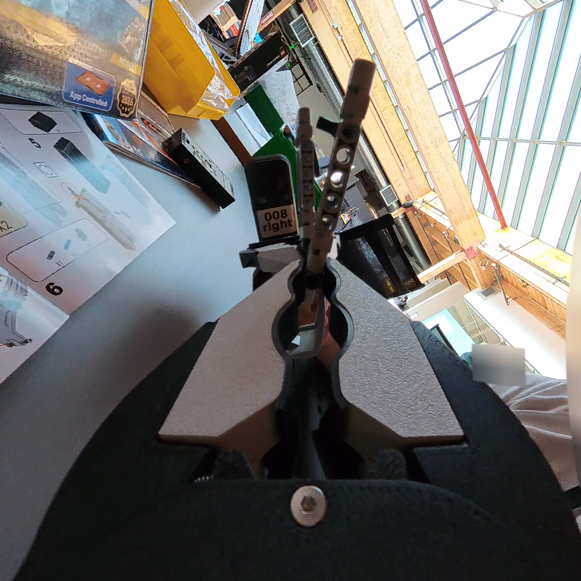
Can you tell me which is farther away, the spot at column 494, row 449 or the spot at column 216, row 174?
the spot at column 216, row 174
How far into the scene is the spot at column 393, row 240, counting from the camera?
1.128 m
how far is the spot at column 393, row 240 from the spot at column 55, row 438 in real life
1.126 m
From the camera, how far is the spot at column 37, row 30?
0.188 m
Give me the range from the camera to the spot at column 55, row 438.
0.147 m
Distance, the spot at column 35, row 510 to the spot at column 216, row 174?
0.424 m
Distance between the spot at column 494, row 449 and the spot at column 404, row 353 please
0.029 m
